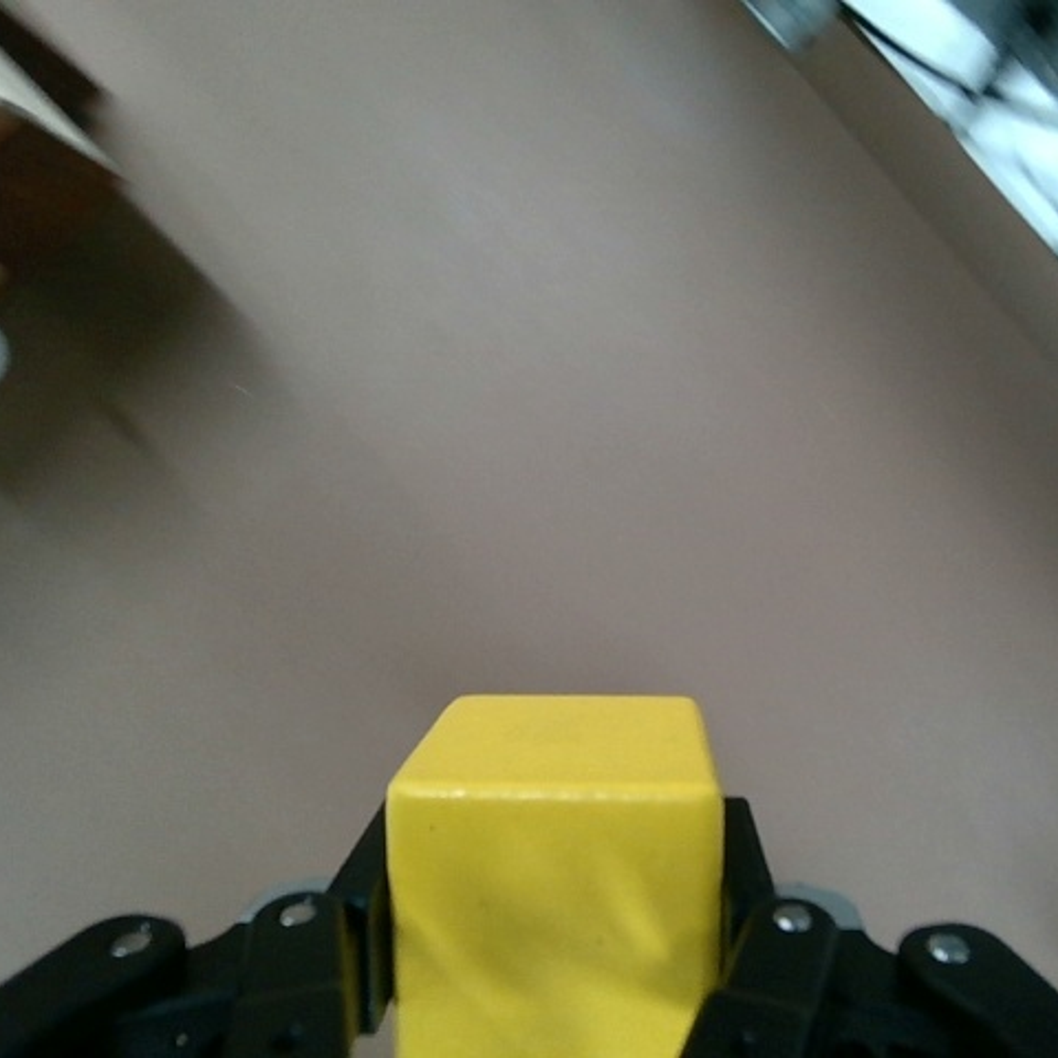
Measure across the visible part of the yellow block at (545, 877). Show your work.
Actual size ≈ 5.0 cm
Endpoints: (391, 877), (719, 877)
Size in the image = 719 − 391 = 328 px
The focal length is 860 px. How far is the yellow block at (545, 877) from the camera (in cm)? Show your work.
Distance from the camera = focal length × actual size / size in the image = 860 × 5.0 / 328 = 13.1 cm
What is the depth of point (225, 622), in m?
0.501
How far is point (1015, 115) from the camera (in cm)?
45.6
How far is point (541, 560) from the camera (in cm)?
50.3
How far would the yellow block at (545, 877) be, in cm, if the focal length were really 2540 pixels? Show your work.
Distance from the camera = focal length × actual size / size in the image = 2540 × 5.0 / 328 = 38.7 cm
